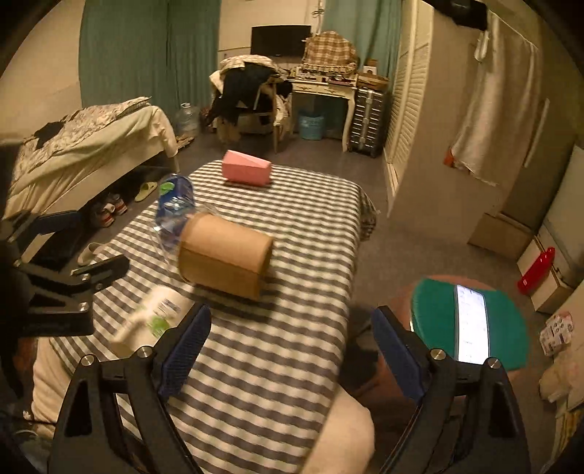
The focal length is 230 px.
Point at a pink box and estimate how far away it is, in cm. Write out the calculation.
Location: (238, 167)
Opposite edges: (243, 183), (249, 155)
Apparent size = √((249 − 243)² + (183 − 155)²) = 29 px
Actual size ≈ 5.8 cm
Depth = focal length × actual size / apparent size = 230 × 5.8 / 29 = 46.0 cm
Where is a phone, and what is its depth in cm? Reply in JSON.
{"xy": [471, 349], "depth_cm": 22.5}
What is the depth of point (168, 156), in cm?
142.2
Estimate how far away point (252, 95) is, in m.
1.31
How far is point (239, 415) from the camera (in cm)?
15.2
